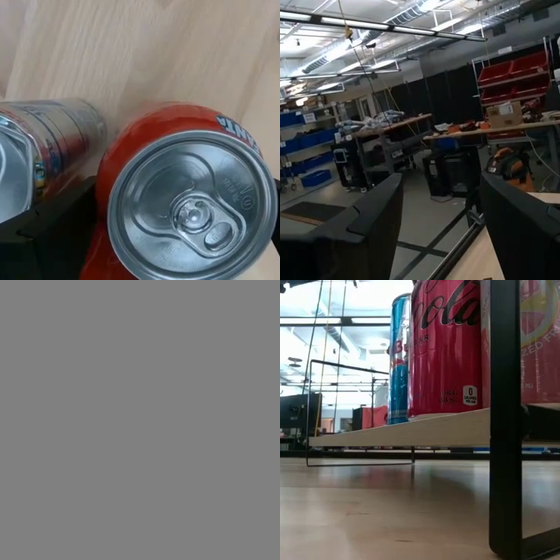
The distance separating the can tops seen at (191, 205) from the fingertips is 25 mm.
